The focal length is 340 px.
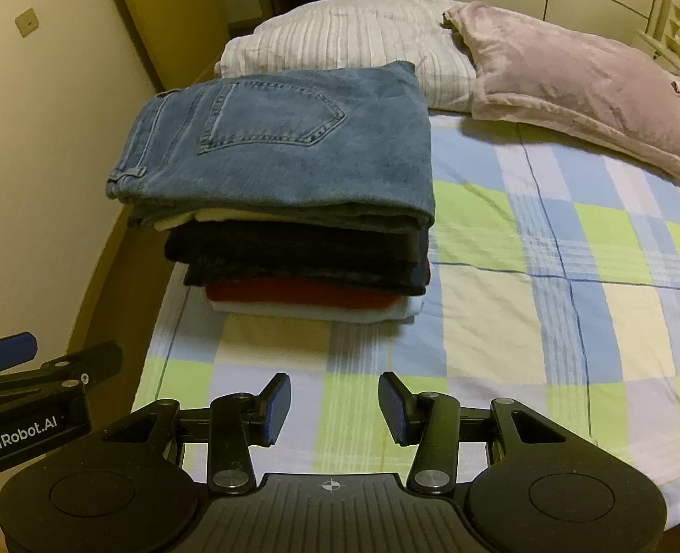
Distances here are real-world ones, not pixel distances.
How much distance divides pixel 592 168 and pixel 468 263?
1.336ft

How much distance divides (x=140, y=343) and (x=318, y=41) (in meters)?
1.06

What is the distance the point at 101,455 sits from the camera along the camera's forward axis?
0.175ft

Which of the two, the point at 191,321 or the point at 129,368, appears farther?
the point at 129,368

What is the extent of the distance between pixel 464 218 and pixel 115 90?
145.1 cm

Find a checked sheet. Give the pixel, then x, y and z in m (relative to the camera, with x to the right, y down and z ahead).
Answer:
[538, 301], at (0.272, 0.030, 0.419)

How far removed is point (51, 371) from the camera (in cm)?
9.5

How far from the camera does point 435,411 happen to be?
86 mm

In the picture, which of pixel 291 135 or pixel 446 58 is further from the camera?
pixel 446 58

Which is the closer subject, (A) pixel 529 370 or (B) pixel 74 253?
(A) pixel 529 370

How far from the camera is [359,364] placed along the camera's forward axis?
39.9cm

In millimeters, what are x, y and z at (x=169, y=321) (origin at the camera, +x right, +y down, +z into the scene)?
(-237, 60, 439)

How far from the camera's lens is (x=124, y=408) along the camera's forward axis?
952 millimetres

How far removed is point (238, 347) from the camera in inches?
16.33

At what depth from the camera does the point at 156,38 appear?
1.11 metres

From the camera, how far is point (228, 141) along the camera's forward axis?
27.7cm

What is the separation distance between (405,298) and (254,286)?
182 millimetres

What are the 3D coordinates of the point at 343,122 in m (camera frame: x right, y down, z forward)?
(0.004, -0.144, 0.301)
